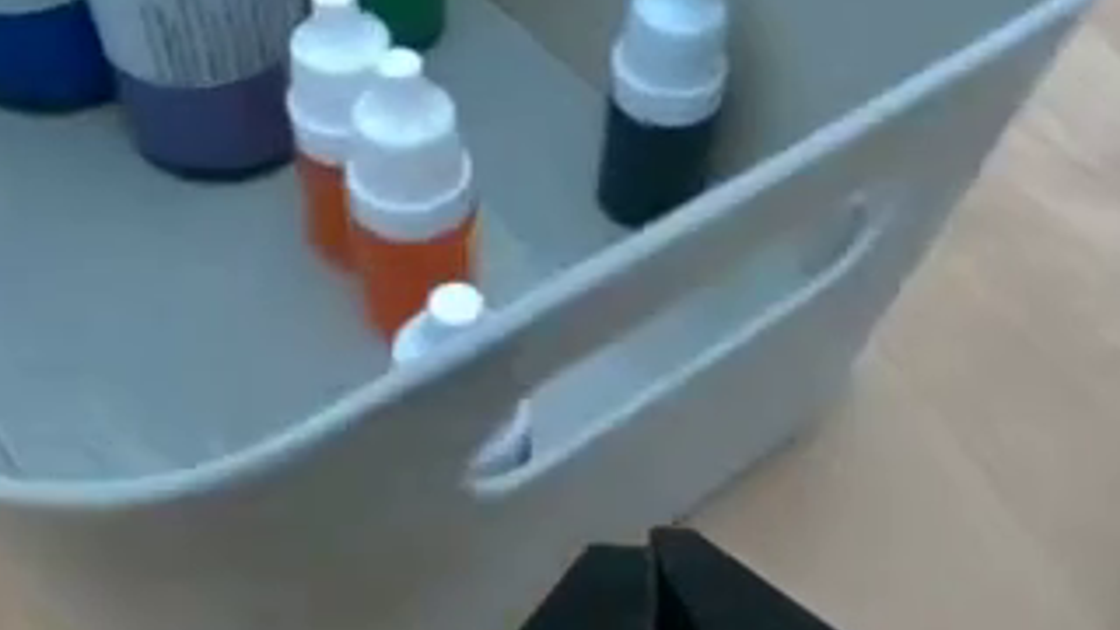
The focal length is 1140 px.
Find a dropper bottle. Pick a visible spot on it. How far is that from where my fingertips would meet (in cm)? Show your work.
Where the fingertips would meet: at (647, 571), depth ≈ 10.9 cm
Dropper bottle: at (666, 57), depth ≈ 17.3 cm
Forward = object depth - fingertip depth = 17.3 - 10.9 = 6.4 cm
Right of the fingertips ≈ 0.9 cm
Down from the fingertips ≈ -6.7 cm
Straight-line distance = √(forward² + right² + down²) = √(6.4² + 0.9² + (-6.7)²) = 9.3 cm
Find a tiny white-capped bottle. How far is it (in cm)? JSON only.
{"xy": [341, 40], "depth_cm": 16.6}
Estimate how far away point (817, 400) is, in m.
0.173
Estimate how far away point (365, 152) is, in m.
0.161
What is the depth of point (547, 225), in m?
0.203
